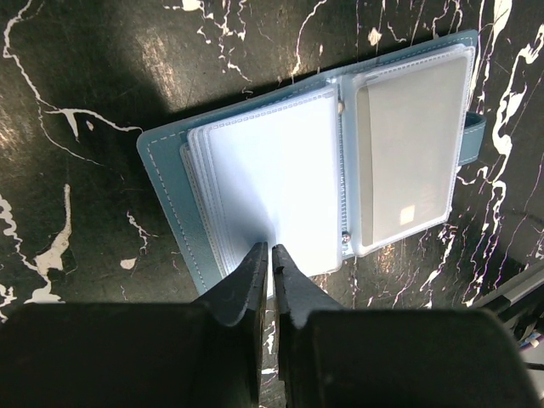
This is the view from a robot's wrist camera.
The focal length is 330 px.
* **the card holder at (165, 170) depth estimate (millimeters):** 120
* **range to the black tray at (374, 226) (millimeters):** no black tray in this image
